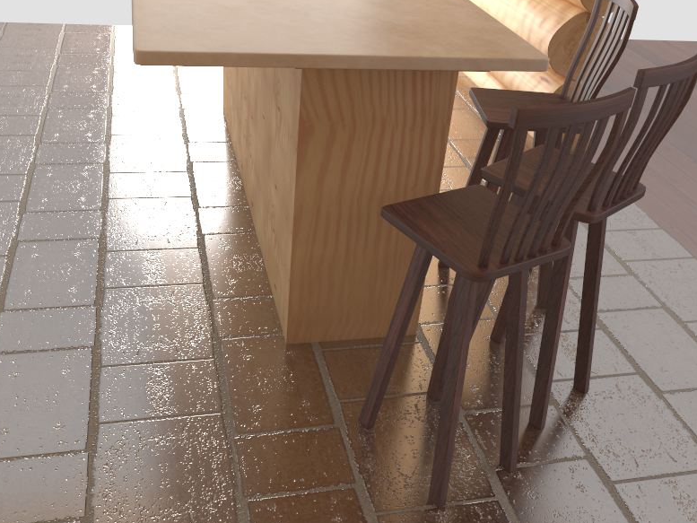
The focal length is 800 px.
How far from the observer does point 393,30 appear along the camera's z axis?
2.45 metres

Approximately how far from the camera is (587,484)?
261cm

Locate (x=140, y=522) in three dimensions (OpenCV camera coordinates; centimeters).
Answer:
(-61, 76, 233)

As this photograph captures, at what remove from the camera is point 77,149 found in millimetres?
4472

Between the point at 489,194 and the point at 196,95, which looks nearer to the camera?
the point at 489,194

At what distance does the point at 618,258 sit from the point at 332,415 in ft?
6.21

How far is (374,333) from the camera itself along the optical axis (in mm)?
3188

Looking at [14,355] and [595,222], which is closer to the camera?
[595,222]

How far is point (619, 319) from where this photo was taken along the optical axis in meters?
3.47

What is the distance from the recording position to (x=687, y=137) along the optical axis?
5.50 meters

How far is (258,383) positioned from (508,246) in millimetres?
1225

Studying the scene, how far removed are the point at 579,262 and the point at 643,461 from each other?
134 centimetres

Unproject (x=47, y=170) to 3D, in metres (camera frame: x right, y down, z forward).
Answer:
(-1.58, -0.48, 4.21)

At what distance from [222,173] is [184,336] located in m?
1.49

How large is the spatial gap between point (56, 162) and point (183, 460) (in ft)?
7.71

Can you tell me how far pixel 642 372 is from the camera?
3.15 meters

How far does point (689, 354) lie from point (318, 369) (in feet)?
5.10

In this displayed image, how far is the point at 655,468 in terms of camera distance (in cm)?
270

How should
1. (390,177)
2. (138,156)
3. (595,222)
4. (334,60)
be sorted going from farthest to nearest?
(138,156)
(390,177)
(595,222)
(334,60)

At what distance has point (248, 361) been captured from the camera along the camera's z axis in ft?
9.86

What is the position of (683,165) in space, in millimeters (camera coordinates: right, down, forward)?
(2148, -614, 5060)

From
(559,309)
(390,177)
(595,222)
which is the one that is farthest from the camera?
(390,177)

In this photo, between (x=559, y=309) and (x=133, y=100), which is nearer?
(x=559, y=309)
